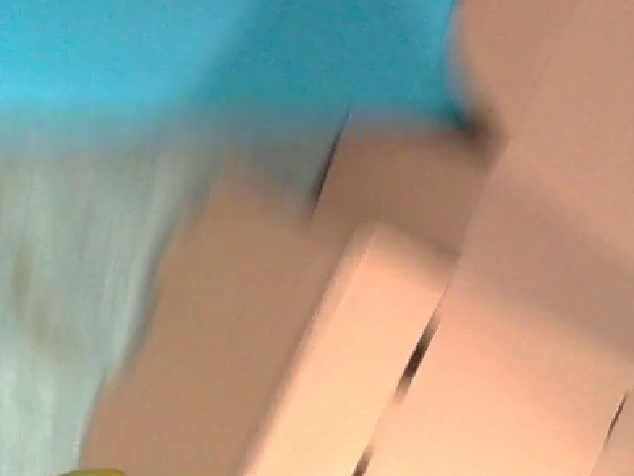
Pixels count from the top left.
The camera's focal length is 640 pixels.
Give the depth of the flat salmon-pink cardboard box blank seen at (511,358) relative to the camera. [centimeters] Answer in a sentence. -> The camera is separated from the flat salmon-pink cardboard box blank seen at (511,358) by 21.6 centimeters.
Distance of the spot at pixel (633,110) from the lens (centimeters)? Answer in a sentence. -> Relative to the camera, the spot at pixel (633,110) sits at a depth of 22.5 centimeters.
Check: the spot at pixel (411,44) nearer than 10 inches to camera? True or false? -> True
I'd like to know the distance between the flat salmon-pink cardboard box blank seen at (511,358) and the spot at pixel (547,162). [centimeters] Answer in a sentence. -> In the real scene, the flat salmon-pink cardboard box blank seen at (511,358) and the spot at pixel (547,162) are separated by 6.9 centimeters, point to point.
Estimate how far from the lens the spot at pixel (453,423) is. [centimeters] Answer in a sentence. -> The spot at pixel (453,423) is at a depth of 21.0 centimeters.
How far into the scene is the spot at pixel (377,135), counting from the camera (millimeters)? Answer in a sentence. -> The camera sees the spot at pixel (377,135) at a depth of 196 millimeters.
